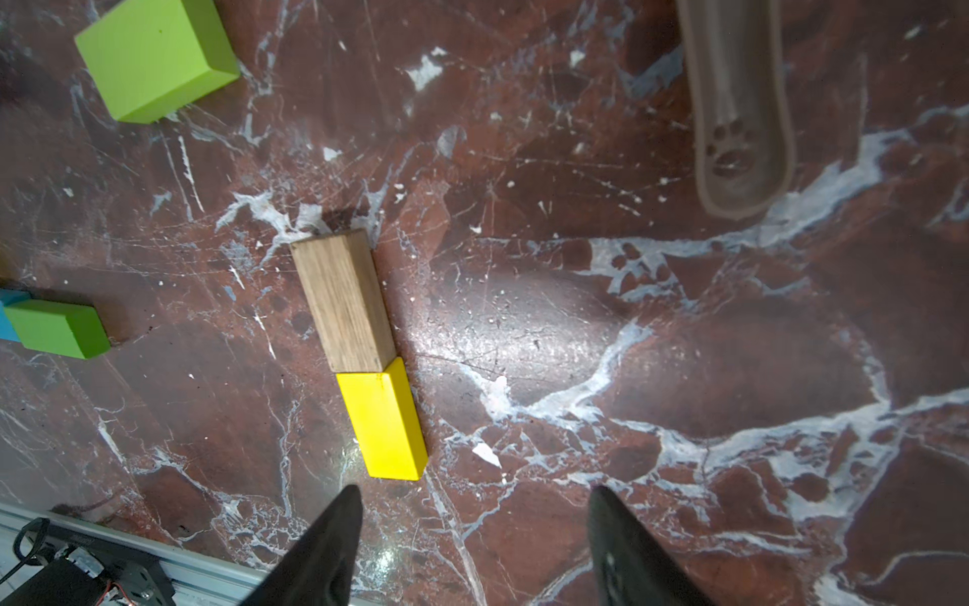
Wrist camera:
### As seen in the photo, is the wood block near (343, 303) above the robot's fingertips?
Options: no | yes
yes

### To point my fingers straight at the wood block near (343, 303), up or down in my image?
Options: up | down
up

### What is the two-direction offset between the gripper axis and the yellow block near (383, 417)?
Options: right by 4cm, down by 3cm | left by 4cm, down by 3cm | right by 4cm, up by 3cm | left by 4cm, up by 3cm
left by 4cm, down by 3cm

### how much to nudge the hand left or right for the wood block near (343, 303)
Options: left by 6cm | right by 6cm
left by 6cm

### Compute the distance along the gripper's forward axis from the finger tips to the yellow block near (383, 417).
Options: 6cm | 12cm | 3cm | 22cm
6cm

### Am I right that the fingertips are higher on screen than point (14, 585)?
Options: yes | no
yes

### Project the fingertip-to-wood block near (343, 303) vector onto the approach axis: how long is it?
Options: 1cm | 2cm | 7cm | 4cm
7cm

